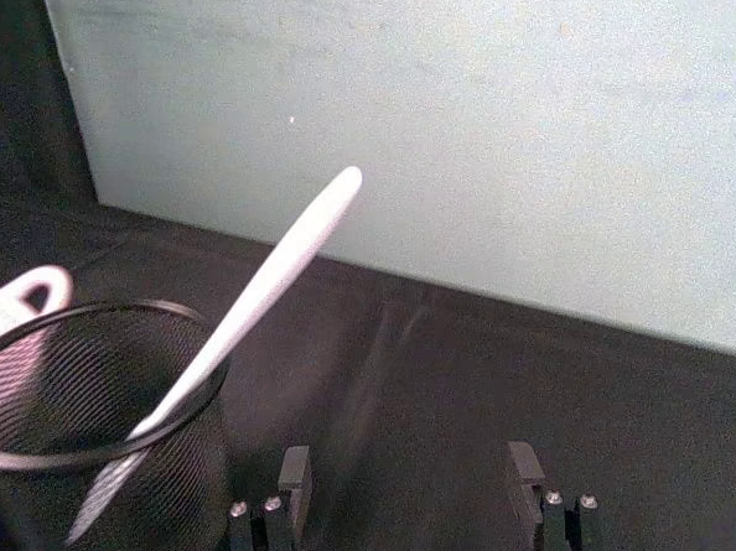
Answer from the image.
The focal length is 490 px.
Operator: In three-dimensional space, how far apart are the spoon seen at (262, 296) and the spot at (647, 222)? In inches, please. Roughly is fine. Reply in plain English.
Robot: 25 inches
Operator: In three-dimensional space, how far apart are the spot at (136, 208) and the spot at (527, 42)? In inches, please. Roughly is fine. Reply in plain English.
Robot: 29 inches
Operator: In three-dimensional space, how far apart are the spot at (491, 248) and the spot at (307, 88)? In inches, please. Roughly is fine. Reply in plain English.
Robot: 14 inches
